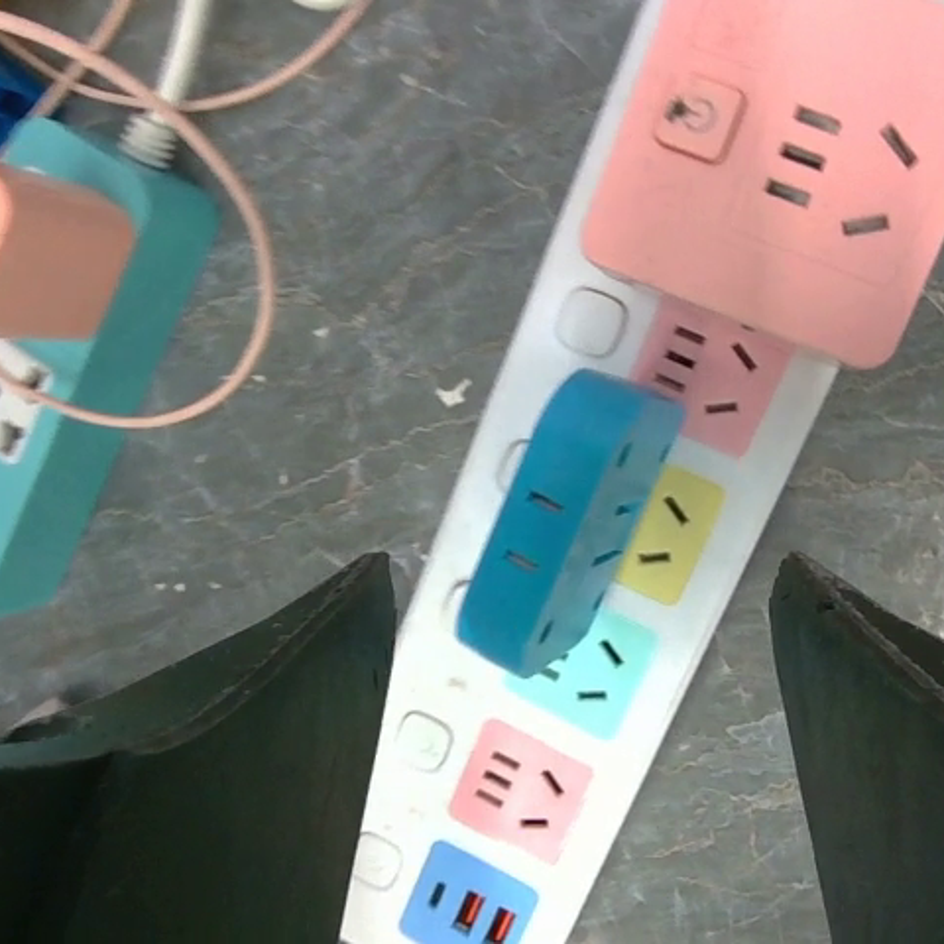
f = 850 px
Q1. From the camera's view, does putting your hand on the left side of the blue plug block at column 569, row 522 and pushing move the blue plug block at column 569, row 522 toward the pink adapter?
A1. yes

Q2. Counting objects from the left edge of the photo, would the pink adapter be counted before the blue plug block at column 569, row 522?
A2. no

